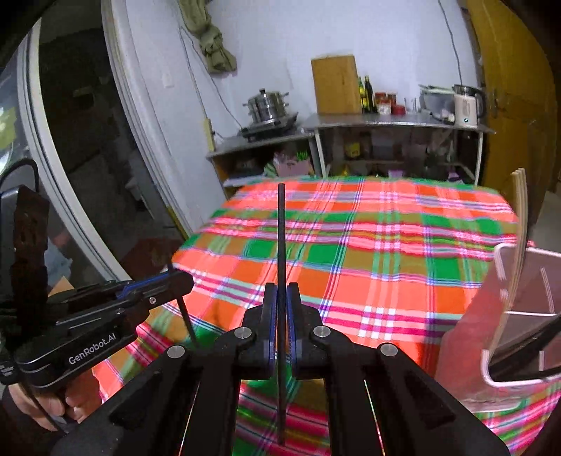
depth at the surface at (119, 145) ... 216.5 cm
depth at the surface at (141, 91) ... 83.0 cm
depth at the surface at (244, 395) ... 19.0 cm
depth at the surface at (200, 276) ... 35.9 cm
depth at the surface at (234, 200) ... 58.1 cm
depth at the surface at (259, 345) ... 7.2 cm
